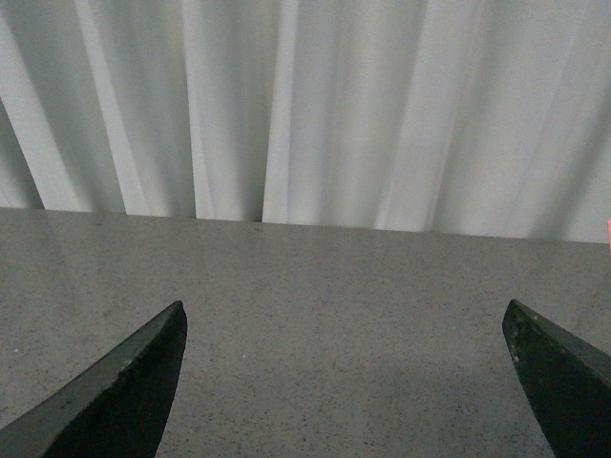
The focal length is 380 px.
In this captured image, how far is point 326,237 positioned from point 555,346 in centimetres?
57.7

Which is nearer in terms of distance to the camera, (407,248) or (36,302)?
(36,302)

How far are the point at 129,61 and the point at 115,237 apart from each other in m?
0.279

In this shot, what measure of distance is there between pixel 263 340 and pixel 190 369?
0.288 feet

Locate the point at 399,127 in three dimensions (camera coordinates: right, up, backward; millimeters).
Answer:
(144, 164, -581)

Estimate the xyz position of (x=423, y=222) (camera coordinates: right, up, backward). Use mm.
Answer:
(207, 21, -667)

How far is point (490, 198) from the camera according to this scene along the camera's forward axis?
0.627m

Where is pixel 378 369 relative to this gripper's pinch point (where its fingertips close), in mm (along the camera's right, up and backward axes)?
(71, -126, -313)

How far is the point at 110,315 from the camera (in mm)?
478

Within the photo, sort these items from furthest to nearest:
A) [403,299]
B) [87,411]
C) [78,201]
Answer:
1. [78,201]
2. [403,299]
3. [87,411]

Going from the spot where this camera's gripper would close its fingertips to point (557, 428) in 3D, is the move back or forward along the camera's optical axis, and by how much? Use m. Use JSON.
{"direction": "back", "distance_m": 0.020}

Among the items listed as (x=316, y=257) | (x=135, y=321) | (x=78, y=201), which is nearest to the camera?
(x=135, y=321)

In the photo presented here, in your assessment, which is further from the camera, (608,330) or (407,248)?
(407,248)

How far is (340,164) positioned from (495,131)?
23.8 cm

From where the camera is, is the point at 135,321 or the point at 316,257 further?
the point at 316,257

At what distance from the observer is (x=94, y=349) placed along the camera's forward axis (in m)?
0.429

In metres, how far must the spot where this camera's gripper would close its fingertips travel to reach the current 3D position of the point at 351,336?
0.373

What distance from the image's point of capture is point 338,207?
0.672 metres

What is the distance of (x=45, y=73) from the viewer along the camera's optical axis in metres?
0.565

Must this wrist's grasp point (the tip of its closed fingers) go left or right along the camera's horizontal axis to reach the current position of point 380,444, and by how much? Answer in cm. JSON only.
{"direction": "right", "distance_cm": 6.0}

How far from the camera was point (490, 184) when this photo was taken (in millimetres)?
612

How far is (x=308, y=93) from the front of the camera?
54.6cm

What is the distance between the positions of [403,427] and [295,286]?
23.5 cm

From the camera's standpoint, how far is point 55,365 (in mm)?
409

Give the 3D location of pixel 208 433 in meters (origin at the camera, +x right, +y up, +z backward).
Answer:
(-0.089, -0.184, -0.349)

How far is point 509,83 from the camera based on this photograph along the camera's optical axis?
0.523m

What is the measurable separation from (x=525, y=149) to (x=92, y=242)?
69.9 centimetres
